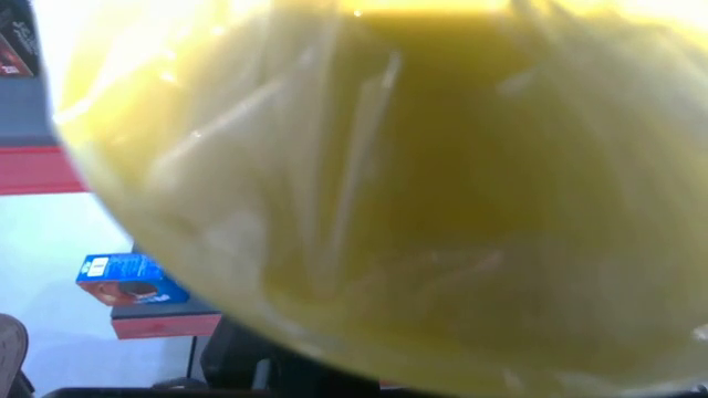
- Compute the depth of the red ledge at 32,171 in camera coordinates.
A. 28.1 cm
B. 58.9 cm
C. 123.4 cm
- A
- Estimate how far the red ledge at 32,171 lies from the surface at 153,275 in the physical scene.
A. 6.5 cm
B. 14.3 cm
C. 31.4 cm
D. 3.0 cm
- C
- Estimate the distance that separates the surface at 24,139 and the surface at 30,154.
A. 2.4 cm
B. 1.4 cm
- B
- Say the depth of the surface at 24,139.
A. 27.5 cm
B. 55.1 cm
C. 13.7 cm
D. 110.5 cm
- A
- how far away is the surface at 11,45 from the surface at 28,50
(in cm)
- 1.2 cm
